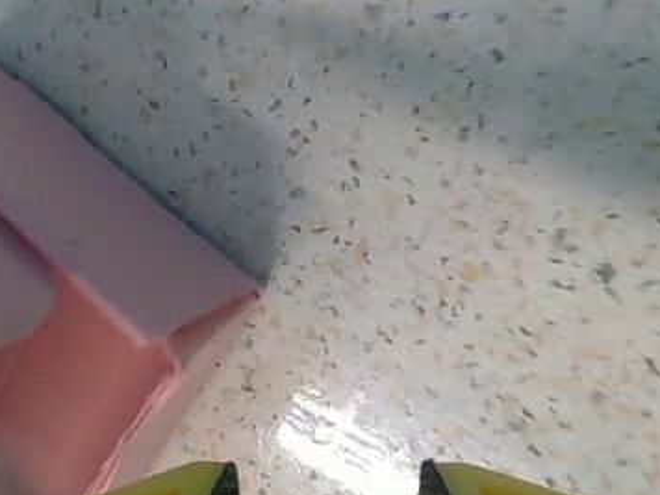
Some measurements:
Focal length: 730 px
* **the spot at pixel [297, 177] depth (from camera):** 165 millimetres
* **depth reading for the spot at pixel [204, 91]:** 169 millimetres
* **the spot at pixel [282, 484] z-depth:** 180 millimetres
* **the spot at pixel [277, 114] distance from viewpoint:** 164 millimetres
